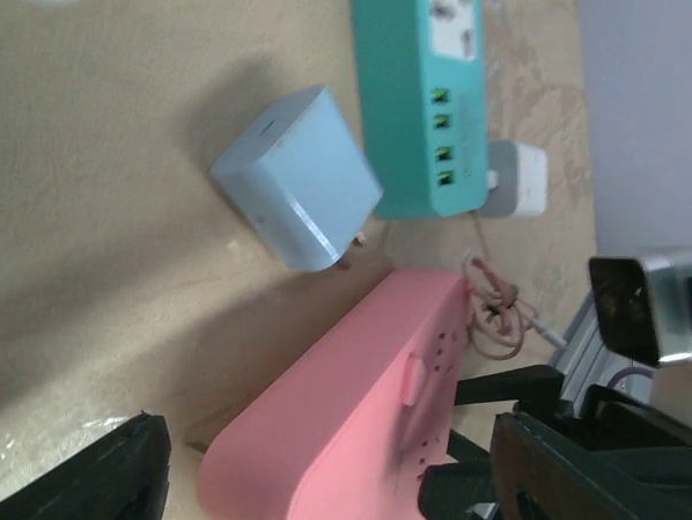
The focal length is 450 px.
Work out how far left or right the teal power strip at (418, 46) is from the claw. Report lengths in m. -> 0.03 to the right
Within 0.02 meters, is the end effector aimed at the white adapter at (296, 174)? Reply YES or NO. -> NO.
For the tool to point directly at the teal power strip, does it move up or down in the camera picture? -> up
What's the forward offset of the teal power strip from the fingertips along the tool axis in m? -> 0.11
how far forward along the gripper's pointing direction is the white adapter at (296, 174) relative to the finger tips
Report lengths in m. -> 0.06
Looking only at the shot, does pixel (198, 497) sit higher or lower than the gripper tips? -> Lower.
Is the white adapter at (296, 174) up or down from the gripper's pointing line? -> up
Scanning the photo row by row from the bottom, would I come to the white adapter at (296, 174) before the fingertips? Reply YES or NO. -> NO.
